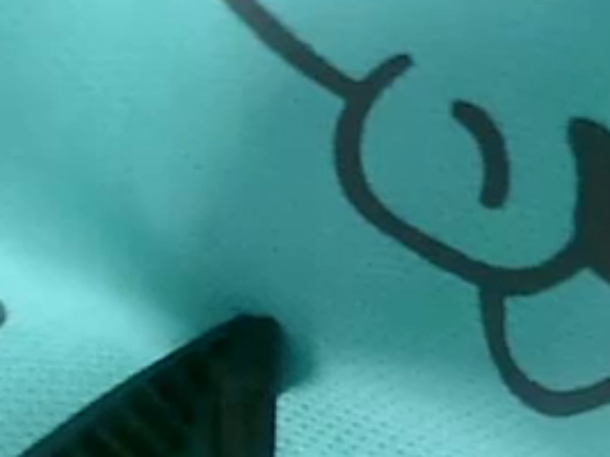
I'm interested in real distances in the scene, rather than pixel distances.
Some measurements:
Operator: If I drew a straight line from point <129, 401> to point <3, 353>, how long would it be? No need to be exact. Don't use digits.
Robot: Three centimetres.
Operator: Find the depth of point <12, 225>. No need to be exact. Don't use digits.
Robot: Thirteen centimetres.
Operator: Based on this photo, what's the distance between point <218, 252> and point <380, 430>? No need to be exact. Don't use digits.
Robot: Three centimetres.
Operator: How far does the camera sit from point <215, 225>? No need to be exact. Don't use digits.
Robot: Twelve centimetres.
Operator: Camera-wise, point <380, 430> or point <129, 401>, which is closer?
Robot: Point <129, 401>.
